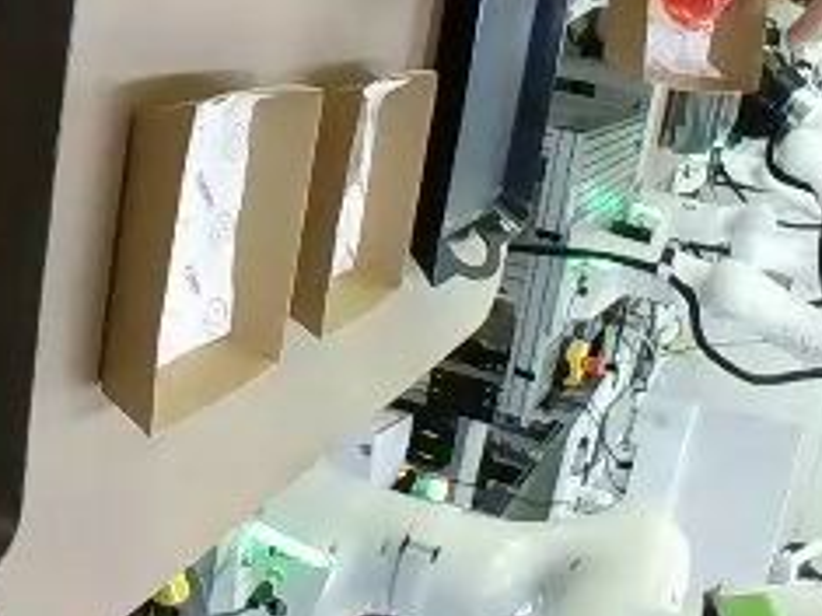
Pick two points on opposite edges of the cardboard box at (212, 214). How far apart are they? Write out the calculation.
Actual size: about 14.7 cm
Opposite edges: (186, 415), (229, 96)
Size in the image = sqrt((229 - 186)^2 + (415 - 96)^2) = 322 px
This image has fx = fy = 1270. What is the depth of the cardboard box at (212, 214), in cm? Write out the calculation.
Distance from the camera = focal length * actual size / size in the image = 1270 * 14.7 / 322 = 58.0 cm
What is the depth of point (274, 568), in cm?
110.9
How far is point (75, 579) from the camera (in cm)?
54.5
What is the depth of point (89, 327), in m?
0.511
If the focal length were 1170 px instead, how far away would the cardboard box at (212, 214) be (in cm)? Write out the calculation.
Distance from the camera = focal length * actual size / size in the image = 1170 * 14.7 / 322 = 53.4 cm
